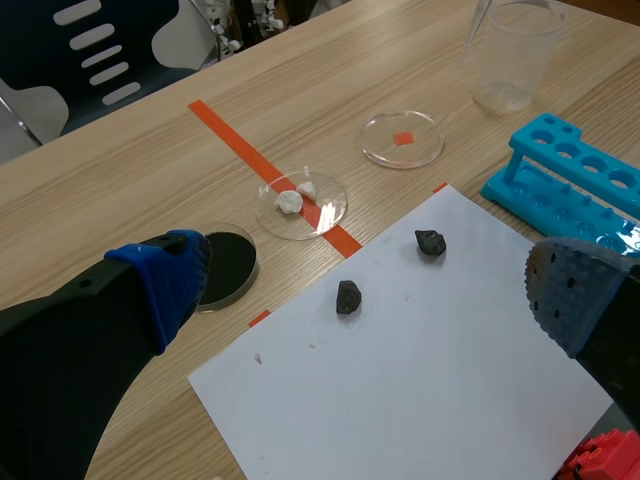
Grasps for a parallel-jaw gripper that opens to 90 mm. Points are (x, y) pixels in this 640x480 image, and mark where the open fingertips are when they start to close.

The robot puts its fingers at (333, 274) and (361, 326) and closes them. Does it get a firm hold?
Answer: Yes

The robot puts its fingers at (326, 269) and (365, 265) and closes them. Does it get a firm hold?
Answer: No

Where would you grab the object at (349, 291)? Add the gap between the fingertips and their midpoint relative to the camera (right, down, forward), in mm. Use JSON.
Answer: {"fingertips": [[324, 299], [372, 301]], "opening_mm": 40, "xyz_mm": [21, 44, 329]}

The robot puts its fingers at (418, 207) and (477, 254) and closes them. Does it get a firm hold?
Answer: No

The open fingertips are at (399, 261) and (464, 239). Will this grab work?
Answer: Yes

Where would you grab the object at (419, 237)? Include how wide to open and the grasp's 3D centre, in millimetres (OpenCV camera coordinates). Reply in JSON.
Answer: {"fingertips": [[428, 228], [429, 267]], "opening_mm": 42, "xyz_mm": [94, 0, 353]}

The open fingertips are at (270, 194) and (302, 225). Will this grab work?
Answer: Yes

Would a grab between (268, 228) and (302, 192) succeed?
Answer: No

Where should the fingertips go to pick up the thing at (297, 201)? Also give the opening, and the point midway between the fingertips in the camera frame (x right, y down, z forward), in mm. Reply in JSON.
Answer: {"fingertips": [[280, 189], [299, 226]], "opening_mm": 54, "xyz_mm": [-34, -40, 393]}

